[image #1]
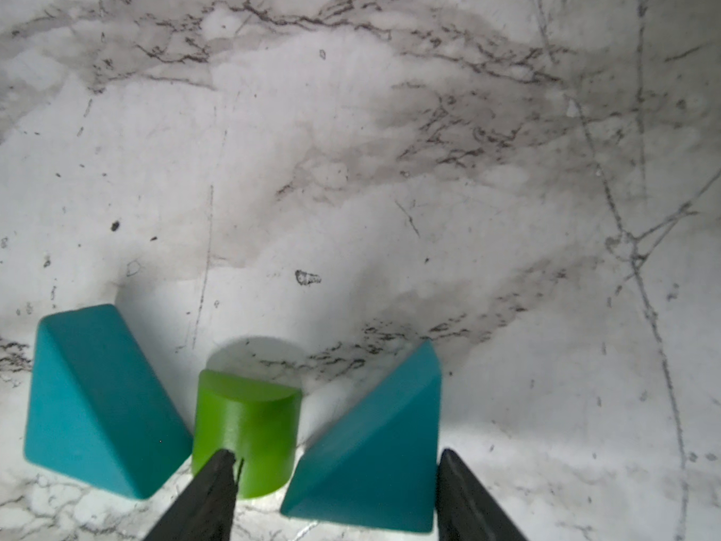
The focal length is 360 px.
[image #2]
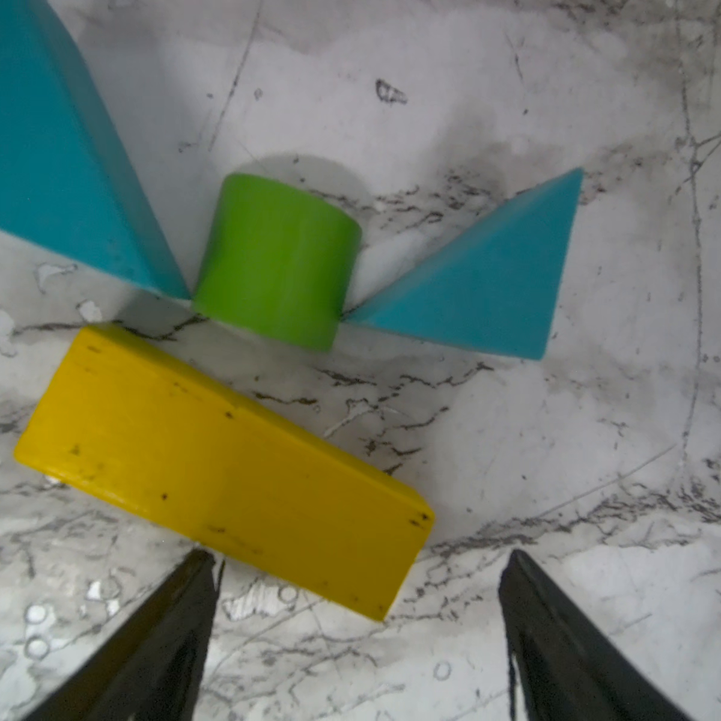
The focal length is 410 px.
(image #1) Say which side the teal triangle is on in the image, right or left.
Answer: left
